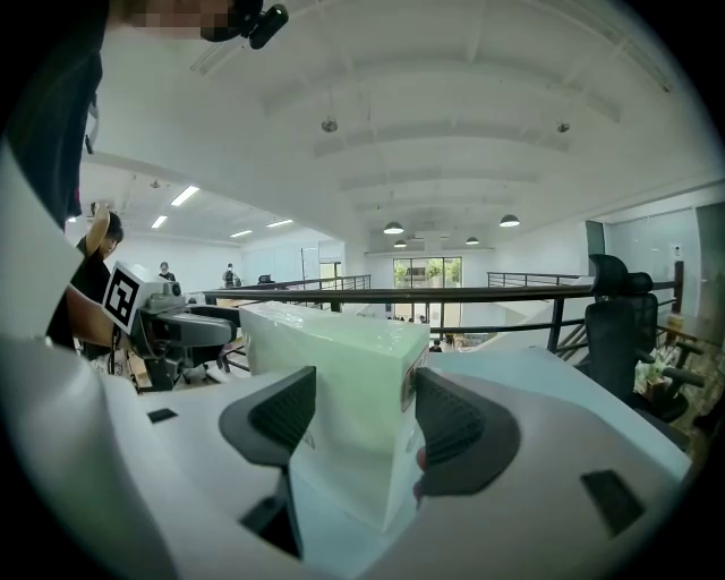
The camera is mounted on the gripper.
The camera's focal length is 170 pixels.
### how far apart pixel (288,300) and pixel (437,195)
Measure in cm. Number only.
535.8

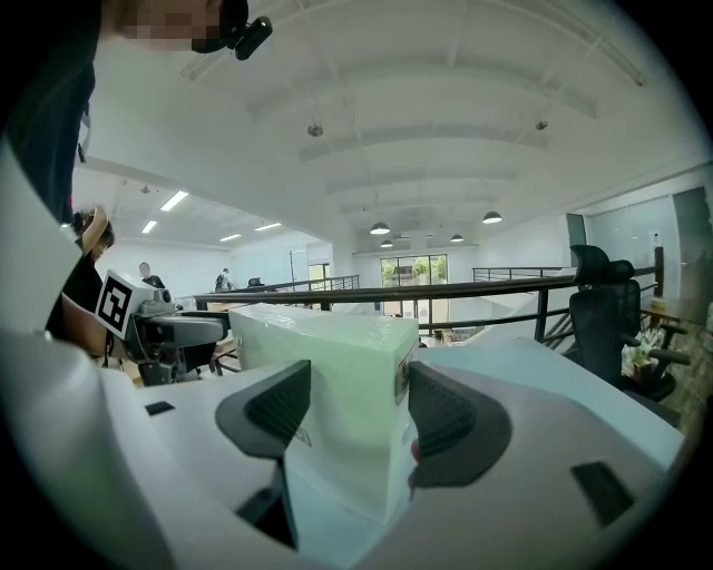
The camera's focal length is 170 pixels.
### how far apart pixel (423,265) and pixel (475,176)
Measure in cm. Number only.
384.3

